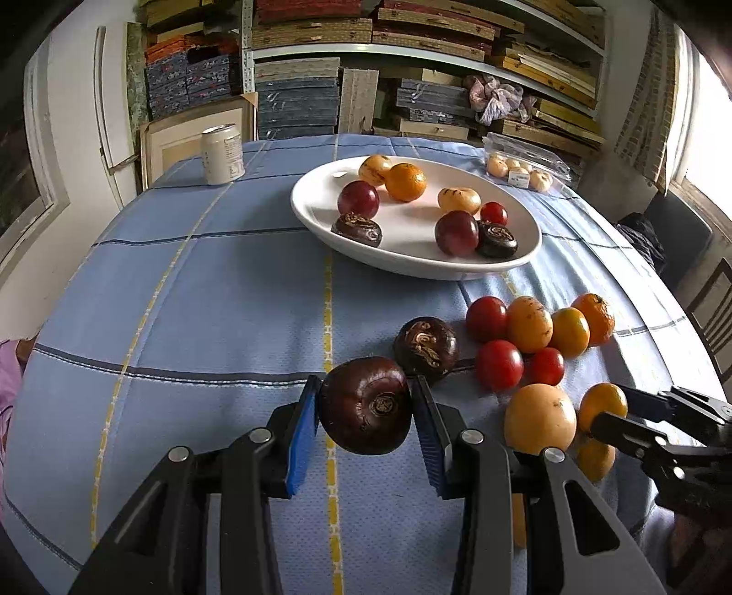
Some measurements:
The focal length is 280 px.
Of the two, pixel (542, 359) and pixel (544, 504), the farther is pixel (542, 359).
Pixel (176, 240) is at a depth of 252 millimetres.
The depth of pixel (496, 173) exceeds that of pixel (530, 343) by 269 millimetres.
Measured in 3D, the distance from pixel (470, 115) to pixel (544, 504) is 1493 millimetres.
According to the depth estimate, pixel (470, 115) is 1057 millimetres from the camera.
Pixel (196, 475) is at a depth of 61 millimetres.
